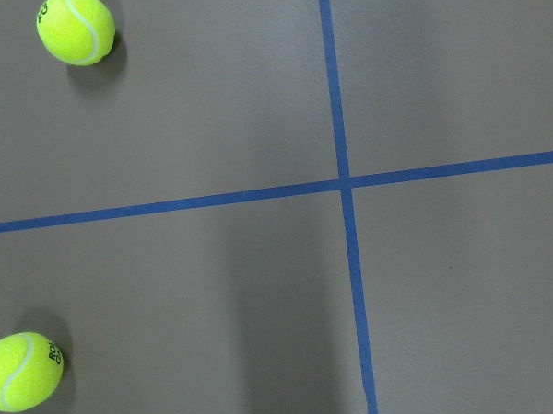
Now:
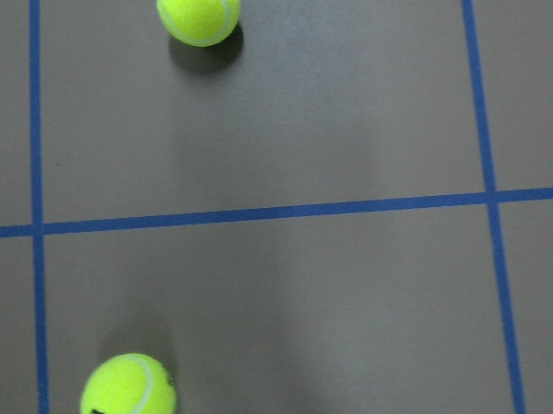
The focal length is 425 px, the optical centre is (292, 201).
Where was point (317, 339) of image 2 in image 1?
[188, 320]
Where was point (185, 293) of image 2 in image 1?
[80, 281]
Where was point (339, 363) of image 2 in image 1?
[207, 342]
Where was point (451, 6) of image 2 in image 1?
[305, 6]
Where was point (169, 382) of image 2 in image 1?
[50, 356]
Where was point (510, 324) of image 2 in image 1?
[364, 305]
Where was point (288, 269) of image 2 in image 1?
[163, 257]
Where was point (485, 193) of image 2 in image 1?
[338, 180]
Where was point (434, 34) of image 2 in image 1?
[290, 34]
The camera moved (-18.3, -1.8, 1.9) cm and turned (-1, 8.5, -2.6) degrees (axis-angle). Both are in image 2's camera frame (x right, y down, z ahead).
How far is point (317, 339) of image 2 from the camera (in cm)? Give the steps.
Match in image 1: (188, 320)
Lens distortion: small
Corrected for the turn = (188, 320) rotated by (1, -8.5, 2.6) degrees = (113, 311)
Shift in x = 113 - 317 = -204 px
Pixels from centre = 113 - 292 = -179 px
Depth = (focal length · move right - pixels from centre · move ahead) / shift = (425 · (-18.3) - (-179) · 1.9) / (-204) = (-7777.5 - (-340.1)) / (-204) = -7437.4 / (-204) = 36.5 cm
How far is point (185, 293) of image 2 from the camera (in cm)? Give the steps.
Match in image 1: (80, 281)
Lens distortion: small
Corrected for the turn = (80, 281) rotated by (1, -8.5, 2.6) degrees = (-9, 268)
Shift in x = -9 - 185 = -194 px
Pixels from centre = -9 - 292 = -301 px
Depth = (focal length · move right - pixels from centre · move ahead) / shift = (425 · (-18.3) - (-301) · 1.9) / (-194) = (-7777.5 - (-571.9)) / (-194) = -7205.6 / (-194) = 37.1 cm
